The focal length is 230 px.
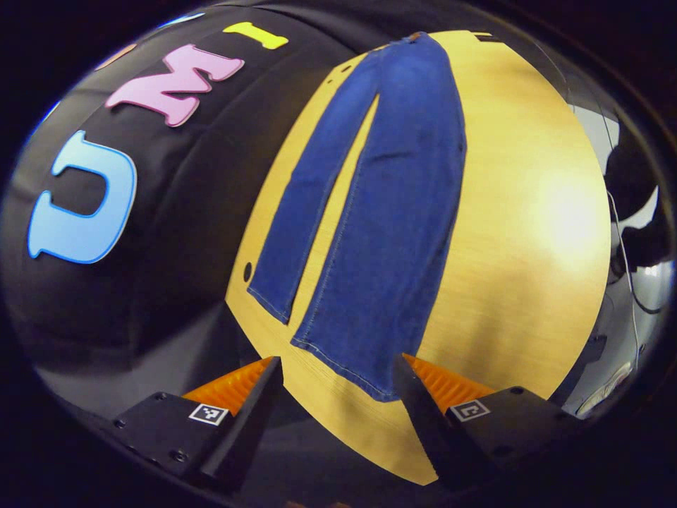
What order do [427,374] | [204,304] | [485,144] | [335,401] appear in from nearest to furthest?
[427,374] → [485,144] → [335,401] → [204,304]

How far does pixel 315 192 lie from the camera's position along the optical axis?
39.0 cm

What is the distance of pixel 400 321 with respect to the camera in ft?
0.69

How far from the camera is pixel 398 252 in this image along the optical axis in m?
0.23

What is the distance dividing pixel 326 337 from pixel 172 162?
0.53 m

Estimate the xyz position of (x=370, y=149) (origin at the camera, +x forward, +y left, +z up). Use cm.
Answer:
(31.4, -5.0, 18.5)

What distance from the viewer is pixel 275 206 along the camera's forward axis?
0.52m

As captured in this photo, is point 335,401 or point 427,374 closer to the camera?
point 427,374

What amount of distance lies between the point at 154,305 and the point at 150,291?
0.155 feet

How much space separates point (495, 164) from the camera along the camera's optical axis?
0.17 metres

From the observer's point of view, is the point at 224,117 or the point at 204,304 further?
the point at 204,304

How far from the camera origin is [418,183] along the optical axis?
237 mm

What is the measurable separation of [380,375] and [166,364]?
1.837 feet

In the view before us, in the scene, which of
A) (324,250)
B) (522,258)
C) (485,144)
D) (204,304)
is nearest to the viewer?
(522,258)

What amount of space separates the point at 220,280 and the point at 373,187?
55.0cm

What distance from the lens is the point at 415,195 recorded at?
0.24 metres

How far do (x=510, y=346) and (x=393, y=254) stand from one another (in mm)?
160

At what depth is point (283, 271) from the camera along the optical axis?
39.1 centimetres

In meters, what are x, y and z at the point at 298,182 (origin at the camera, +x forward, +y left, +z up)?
(0.453, 0.084, 0.173)

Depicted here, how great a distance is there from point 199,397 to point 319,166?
1.427 ft

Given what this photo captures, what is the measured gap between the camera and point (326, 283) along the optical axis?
30.6 cm

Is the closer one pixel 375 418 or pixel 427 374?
pixel 427 374

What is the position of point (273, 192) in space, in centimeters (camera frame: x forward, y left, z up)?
(55.8, 17.0, 18.3)
